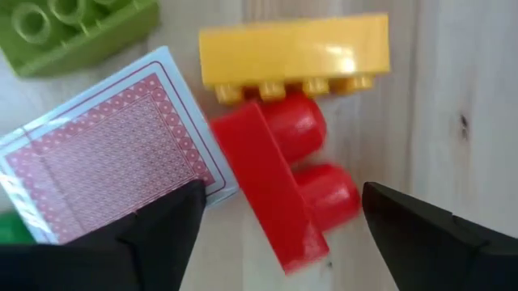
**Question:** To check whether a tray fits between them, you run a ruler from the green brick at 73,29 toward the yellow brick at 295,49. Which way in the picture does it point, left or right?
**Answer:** right

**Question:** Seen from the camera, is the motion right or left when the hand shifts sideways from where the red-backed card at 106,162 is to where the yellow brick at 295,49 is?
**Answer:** right

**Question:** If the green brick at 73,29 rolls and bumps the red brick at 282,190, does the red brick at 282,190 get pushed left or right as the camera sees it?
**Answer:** right

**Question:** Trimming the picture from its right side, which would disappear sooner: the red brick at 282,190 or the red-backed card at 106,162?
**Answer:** the red brick

